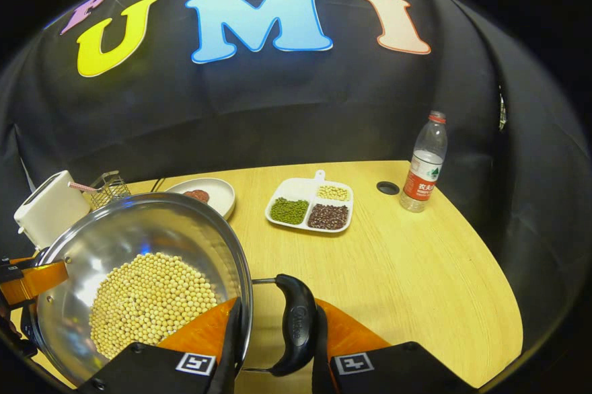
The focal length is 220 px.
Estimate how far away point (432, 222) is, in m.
0.352
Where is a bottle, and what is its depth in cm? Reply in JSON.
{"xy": [431, 142], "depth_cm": 28.9}
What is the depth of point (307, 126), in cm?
54.0
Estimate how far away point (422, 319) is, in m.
0.203
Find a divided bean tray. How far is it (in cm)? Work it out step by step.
Location: (300, 188)
Endpoints: (274, 192), (352, 206)
Size in pixels = sqrt((352 - 274)**2 + (206 - 192)**2) = 79 px
Actual size ~ 16.6 cm
Depth = focal length * actual size / size in pixels = 220 * 16.6 / 79 = 46.2 cm
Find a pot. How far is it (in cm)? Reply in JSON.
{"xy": [168, 223], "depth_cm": 22.0}
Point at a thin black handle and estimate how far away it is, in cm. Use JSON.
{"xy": [300, 309], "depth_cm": 10.7}
